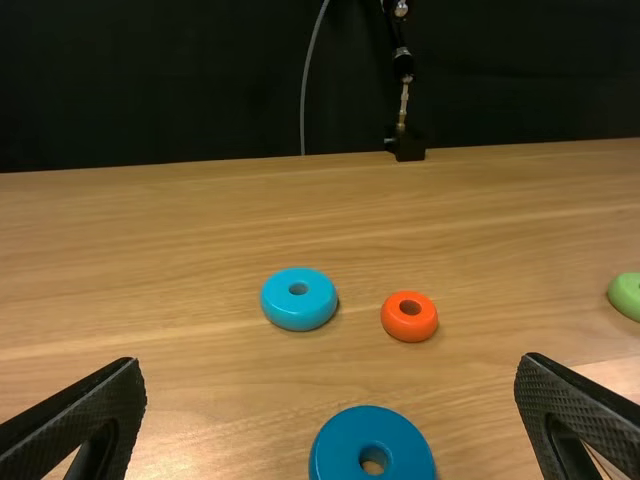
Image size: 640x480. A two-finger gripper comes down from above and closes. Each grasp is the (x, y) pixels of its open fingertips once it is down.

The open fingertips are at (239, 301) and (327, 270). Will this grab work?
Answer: No

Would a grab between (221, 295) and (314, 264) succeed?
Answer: No

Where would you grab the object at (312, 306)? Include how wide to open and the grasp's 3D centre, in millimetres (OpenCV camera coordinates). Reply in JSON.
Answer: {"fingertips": [[248, 306], [349, 303]], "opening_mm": 81, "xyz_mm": [-20, 54, 319]}

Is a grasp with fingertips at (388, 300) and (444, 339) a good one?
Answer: Yes

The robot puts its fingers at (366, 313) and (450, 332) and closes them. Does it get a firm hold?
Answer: Yes

